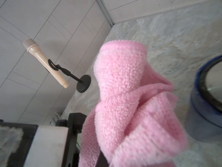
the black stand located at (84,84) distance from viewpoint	58.1 centimetres
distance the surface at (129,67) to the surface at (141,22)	62.7 centimetres
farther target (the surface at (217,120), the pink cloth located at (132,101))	The surface at (217,120)
